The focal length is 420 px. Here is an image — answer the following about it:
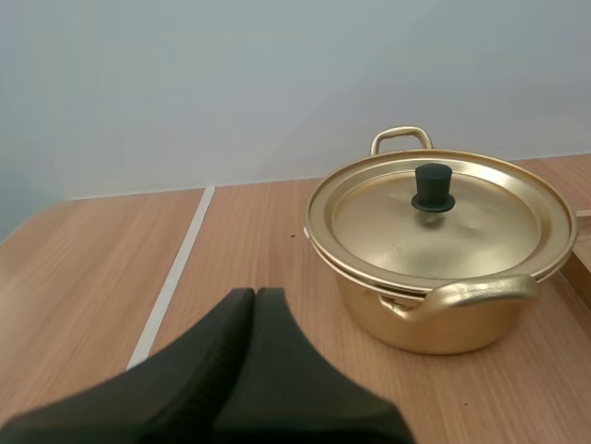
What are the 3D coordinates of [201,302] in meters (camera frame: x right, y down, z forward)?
(-0.075, 0.064, 0.333)

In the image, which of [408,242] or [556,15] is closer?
[408,242]

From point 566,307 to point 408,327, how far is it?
13.1cm

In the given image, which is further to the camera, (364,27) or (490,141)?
(490,141)

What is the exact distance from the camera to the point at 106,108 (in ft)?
1.483

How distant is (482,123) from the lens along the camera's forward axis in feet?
1.473

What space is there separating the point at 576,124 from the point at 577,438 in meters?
0.360

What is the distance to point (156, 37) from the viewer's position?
1.341 feet

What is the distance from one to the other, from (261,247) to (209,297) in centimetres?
7.4

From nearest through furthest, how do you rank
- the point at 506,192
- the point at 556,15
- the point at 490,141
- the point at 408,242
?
1. the point at 408,242
2. the point at 506,192
3. the point at 556,15
4. the point at 490,141

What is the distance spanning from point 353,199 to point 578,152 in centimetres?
32.9

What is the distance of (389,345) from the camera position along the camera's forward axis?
0.905 feet

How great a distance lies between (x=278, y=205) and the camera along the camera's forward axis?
0.450 meters

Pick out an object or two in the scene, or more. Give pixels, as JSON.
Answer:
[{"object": "pot", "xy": [444, 315]}]

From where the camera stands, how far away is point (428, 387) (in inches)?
9.68

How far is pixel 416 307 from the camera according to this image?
0.216m

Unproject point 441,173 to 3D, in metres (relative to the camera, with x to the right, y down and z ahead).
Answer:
(0.093, -0.031, 0.261)

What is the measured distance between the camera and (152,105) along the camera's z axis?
44.8 centimetres
